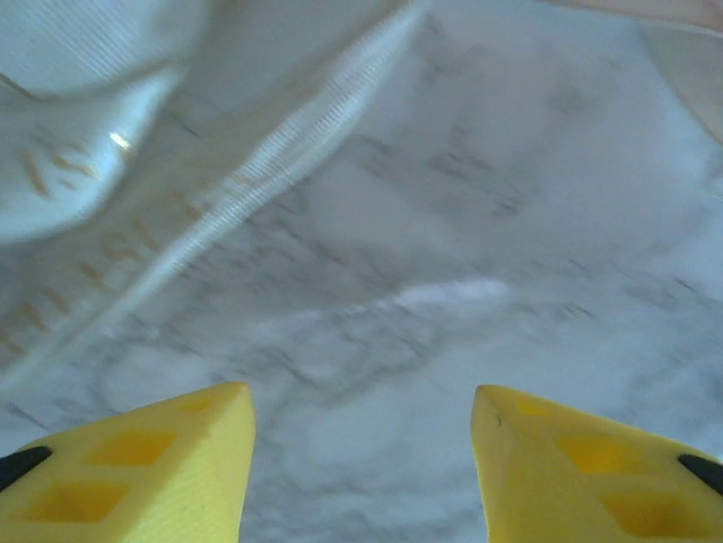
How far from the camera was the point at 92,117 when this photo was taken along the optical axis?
0.089 meters

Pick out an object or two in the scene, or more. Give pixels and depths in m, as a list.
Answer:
- ribbon (282, 147): 0.099 m

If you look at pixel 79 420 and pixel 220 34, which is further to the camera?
pixel 79 420

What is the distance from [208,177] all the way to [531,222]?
0.277 feet

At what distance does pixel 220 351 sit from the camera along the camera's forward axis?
0.113 m

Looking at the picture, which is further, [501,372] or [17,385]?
[501,372]

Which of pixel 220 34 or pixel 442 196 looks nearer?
pixel 220 34

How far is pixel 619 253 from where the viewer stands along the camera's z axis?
132 mm

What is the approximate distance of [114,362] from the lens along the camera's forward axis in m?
0.108

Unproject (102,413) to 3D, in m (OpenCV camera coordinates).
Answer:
(-0.066, 0.037, 0.112)

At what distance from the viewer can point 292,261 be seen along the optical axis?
4.31 inches

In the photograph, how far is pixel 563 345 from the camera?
0.140 metres

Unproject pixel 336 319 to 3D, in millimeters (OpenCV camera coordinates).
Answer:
(-6, 13, 118)

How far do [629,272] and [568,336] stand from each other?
1.06 inches

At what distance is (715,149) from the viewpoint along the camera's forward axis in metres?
0.127

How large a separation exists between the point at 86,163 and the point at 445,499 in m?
0.147

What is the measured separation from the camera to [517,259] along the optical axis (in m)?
0.124

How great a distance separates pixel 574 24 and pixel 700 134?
0.053 metres
